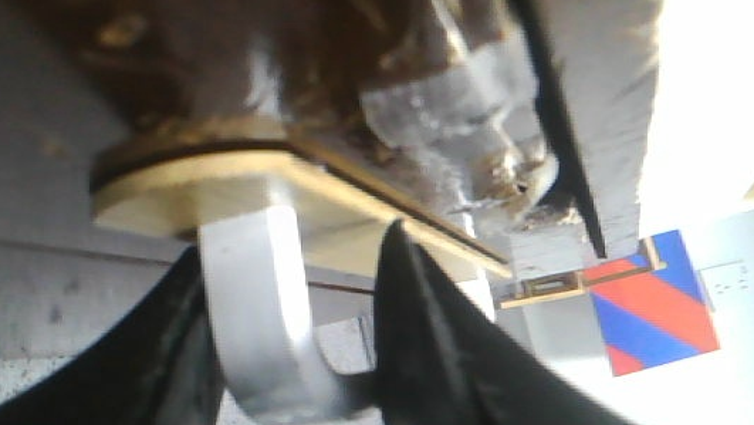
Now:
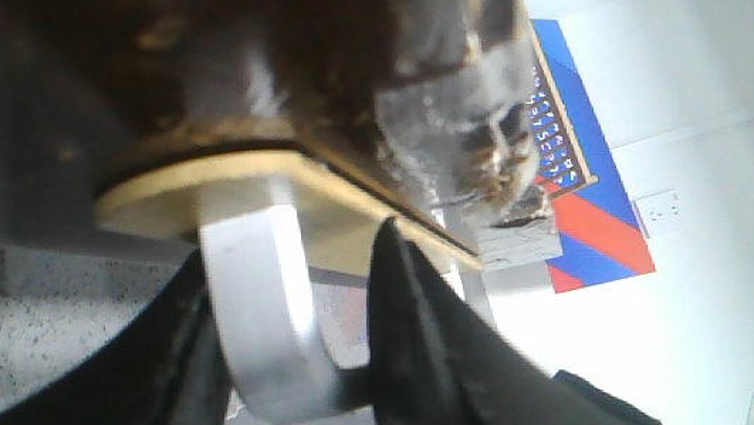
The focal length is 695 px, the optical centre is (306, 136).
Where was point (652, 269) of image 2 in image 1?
[716, 347]
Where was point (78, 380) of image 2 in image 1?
on the gripper
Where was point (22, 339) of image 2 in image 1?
out of view
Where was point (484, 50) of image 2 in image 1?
moved
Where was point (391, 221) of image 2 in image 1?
moved
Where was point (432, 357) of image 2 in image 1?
on the gripper
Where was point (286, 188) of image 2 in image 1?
moved
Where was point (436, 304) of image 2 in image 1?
on the gripper
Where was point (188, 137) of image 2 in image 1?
moved
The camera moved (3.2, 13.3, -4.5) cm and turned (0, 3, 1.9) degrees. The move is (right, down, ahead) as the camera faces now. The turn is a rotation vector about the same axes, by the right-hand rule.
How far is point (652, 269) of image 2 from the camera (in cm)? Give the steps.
Same point in image 1: (716, 347)
Lens distortion: small
With the camera's turn undone = (716, 347) rotated by (0, -3, -1.9) degrees = (675, 328)
Disparity in y = 328 - 269 = 59 px
Pixels from centre = 328 - 136 = 192 px
Depth = (focal length · move down - pixels from centre · move ahead) / disparity = (695 · 13.3 - 192 · (-4.5)) / 59 = (9243.5 - (-864)) / 59 = 10107.5 / 59 = 171.3 cm
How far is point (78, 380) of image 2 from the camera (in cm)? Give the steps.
Same point in image 1: it moves with the camera, so can't triangulate
Depth ≈ 7.8 cm
